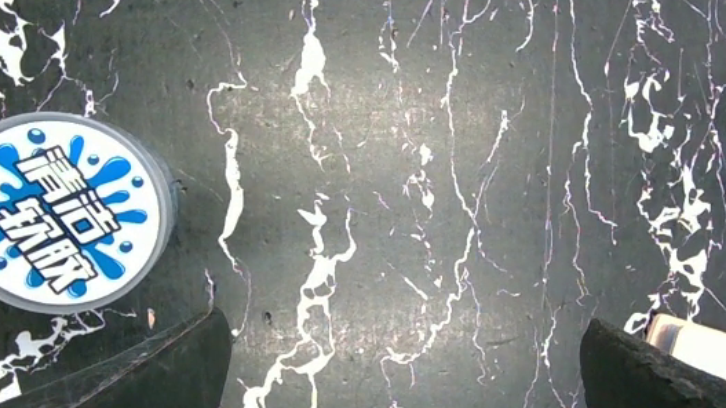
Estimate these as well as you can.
### In this picture, the blue-white round lid is left of the gripper or right?
[1] left
[2] right
1

### How far is it, along the gripper's heading, from the fingertips to the blue-white round lid?
[1] 437 mm
[2] 44 mm
[3] 203 mm
[4] 95 mm
2

